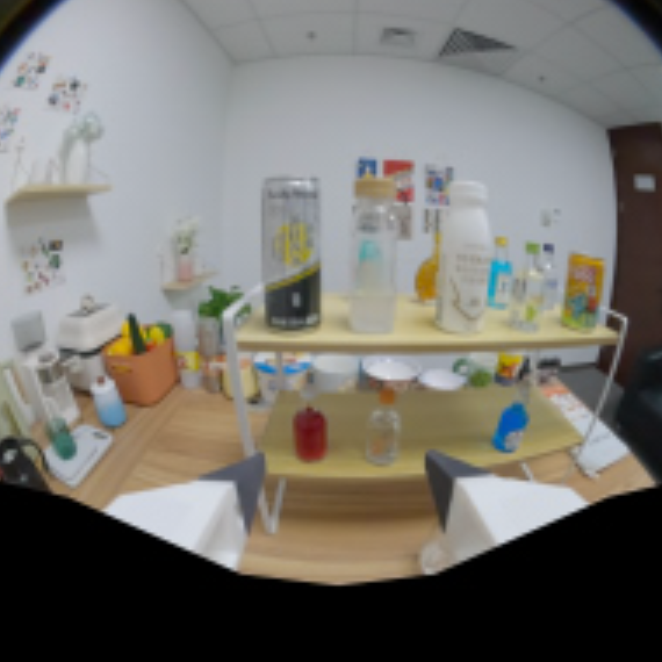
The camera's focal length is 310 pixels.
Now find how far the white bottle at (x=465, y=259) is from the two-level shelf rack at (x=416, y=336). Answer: 8.6 cm
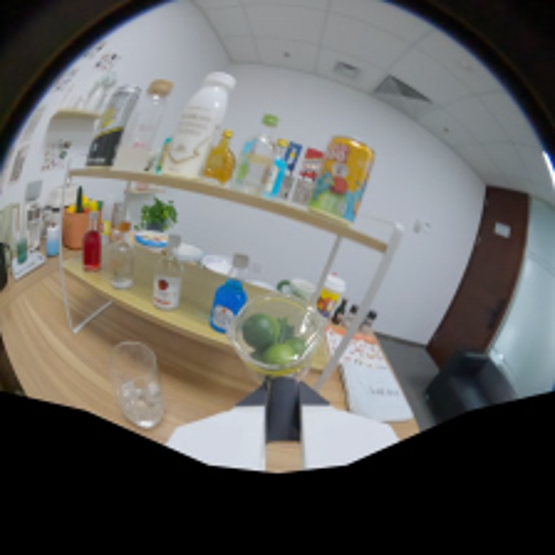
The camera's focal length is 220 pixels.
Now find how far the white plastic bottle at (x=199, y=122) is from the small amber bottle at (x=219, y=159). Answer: 12.3 cm
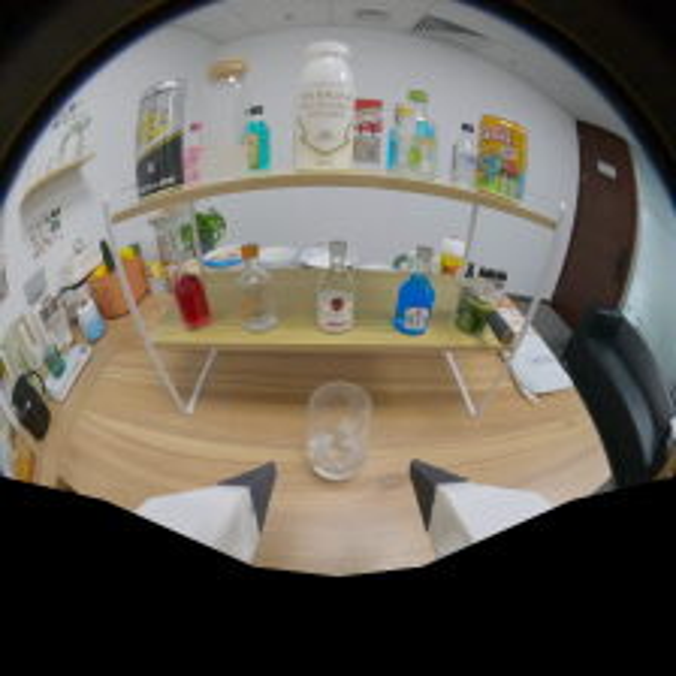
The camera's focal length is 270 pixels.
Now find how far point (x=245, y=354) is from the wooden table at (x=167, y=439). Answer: 22.6 cm
